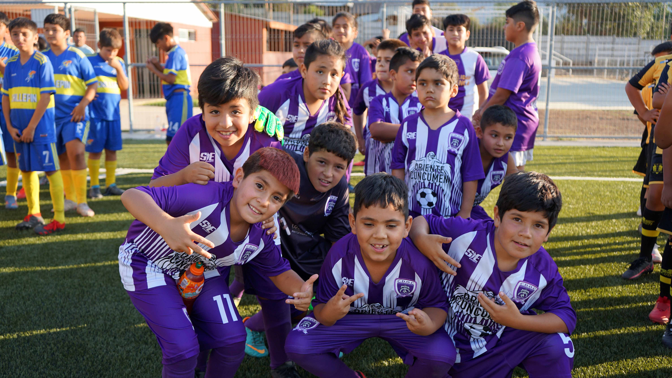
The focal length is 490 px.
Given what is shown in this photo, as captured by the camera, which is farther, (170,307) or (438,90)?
(438,90)

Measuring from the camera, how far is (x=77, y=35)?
747 centimetres

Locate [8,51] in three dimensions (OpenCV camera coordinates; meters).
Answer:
(-3.85, -1.62, 5.79)

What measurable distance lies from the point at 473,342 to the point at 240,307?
5.66 feet

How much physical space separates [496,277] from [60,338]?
8.28 ft

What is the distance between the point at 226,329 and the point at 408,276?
875mm

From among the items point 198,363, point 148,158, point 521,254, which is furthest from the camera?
point 148,158

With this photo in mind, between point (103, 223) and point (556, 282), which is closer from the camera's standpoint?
point (556, 282)

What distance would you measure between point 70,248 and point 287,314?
111 inches

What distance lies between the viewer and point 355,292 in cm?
235

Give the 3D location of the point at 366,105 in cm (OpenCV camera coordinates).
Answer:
(29, -80, 473)

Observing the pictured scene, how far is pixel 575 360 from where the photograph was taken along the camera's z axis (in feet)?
8.91

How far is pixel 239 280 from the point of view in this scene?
2.96m

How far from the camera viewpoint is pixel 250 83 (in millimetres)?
2639

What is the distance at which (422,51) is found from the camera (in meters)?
5.45

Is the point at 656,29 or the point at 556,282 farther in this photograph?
the point at 656,29

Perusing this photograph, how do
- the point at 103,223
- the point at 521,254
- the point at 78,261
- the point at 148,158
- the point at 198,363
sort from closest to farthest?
the point at 521,254 → the point at 198,363 → the point at 78,261 → the point at 103,223 → the point at 148,158

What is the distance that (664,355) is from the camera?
2.74 meters

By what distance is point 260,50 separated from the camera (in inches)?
440

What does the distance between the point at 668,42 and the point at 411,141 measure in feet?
11.4

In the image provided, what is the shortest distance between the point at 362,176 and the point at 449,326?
204 inches

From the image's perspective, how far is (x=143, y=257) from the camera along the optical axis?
2309mm

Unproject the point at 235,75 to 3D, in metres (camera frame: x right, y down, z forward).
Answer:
(-0.53, -0.59, 2.58)
